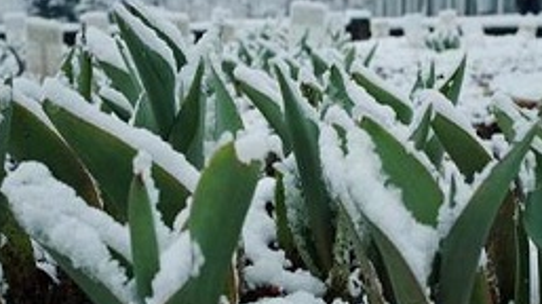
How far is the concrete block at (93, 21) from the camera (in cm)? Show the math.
Opposite edges: (79, 16), (110, 23)
Actual span ~ 36.9 cm
Span in pixels = sqrt((110 - 79)**2 + (23 - 16)**2) = 32 px
Focal length ~ 810 px
Depth = focal length * actual span / span in pixels = 810 * 36.9 / 32 = 934.0 cm
